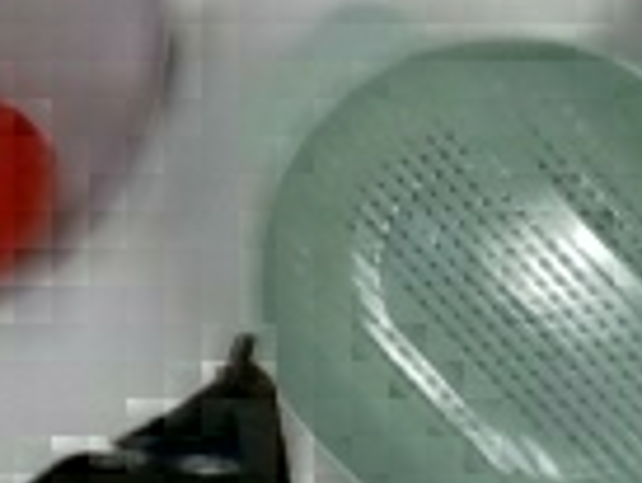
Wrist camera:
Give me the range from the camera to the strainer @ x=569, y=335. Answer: Judging by eye, the strainer @ x=569, y=335 is 57.4 cm from the camera.
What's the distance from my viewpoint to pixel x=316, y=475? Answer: The camera's distance to pixel x=316, y=475 comes out to 59.8 cm.
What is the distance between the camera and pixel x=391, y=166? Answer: Pixel x=391, y=166 sits 56.4 cm from the camera.
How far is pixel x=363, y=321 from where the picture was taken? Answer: The camera's distance to pixel x=363, y=321 comes out to 56.5 cm.
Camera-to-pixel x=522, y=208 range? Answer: Seen from the camera, pixel x=522, y=208 lies at a depth of 57.0 cm.
